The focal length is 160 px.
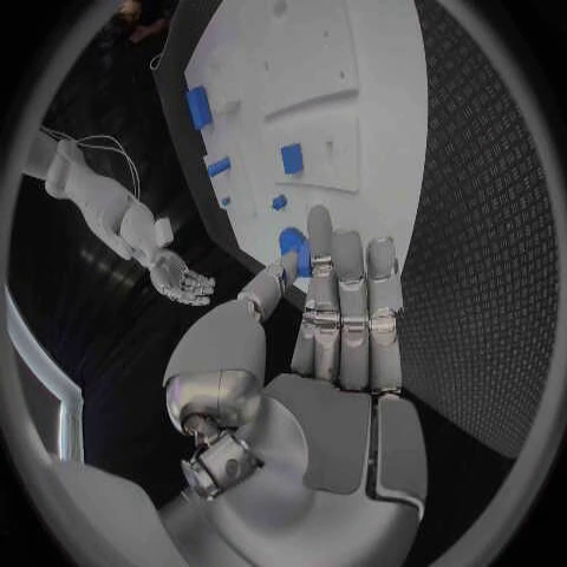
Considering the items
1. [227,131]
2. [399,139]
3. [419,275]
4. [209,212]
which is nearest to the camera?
[399,139]

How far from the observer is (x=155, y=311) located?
937 mm

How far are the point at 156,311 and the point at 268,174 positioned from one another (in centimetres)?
121.3

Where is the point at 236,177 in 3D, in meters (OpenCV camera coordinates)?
(-0.081, -0.142, 0.238)

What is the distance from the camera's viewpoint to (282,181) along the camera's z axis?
0.178m

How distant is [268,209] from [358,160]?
15.8cm

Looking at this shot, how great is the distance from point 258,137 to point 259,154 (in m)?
0.018

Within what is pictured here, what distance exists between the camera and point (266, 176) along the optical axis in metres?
0.201

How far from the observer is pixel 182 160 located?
0.462 m

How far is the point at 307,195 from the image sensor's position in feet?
0.563

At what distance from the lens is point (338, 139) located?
0.107 metres

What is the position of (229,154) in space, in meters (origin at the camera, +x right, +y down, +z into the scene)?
(-0.089, -0.167, 0.217)

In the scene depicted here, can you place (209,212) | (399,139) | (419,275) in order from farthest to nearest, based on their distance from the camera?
(209,212), (419,275), (399,139)

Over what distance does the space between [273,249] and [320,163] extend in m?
0.180

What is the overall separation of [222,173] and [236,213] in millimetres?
87

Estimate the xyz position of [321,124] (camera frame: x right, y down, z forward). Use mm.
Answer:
(31, -107, 108)

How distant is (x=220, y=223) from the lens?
48.2 centimetres

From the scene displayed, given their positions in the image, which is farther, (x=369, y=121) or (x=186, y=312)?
(x=186, y=312)

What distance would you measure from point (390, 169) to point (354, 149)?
0.031 m

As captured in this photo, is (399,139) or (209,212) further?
(209,212)

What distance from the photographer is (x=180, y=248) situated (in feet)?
3.497

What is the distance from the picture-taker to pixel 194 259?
113.4cm

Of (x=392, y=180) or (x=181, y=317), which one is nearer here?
(x=392, y=180)
